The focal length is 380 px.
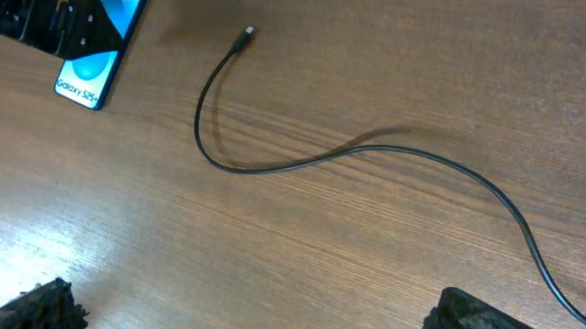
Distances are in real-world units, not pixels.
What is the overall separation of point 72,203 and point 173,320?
0.178m

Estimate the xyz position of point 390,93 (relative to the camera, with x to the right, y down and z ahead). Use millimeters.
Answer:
(84, -62, 339)

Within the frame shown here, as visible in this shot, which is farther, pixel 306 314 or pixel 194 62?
pixel 194 62

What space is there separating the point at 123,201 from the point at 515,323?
0.388 metres

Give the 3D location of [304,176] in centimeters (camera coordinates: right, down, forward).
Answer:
(0.9, 1.1, 34.8)

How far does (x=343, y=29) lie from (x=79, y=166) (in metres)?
0.322

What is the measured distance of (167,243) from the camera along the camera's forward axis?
0.374 metres

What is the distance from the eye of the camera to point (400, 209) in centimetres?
32.5

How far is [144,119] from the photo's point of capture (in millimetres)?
398

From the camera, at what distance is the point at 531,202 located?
304 millimetres

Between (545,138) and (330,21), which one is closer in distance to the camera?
(545,138)

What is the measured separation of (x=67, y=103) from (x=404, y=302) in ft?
1.378

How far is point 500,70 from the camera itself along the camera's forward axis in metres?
0.320

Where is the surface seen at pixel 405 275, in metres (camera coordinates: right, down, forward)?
(0.091, 0.091, 0.318)

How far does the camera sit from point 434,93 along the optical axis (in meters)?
0.330

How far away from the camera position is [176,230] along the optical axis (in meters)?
0.373

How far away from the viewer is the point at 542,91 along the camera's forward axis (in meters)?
0.311

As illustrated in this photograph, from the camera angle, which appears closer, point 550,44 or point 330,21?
point 550,44

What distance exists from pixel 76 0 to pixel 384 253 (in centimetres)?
33.7

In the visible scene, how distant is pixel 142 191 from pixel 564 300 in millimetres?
364

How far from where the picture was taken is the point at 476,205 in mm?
312
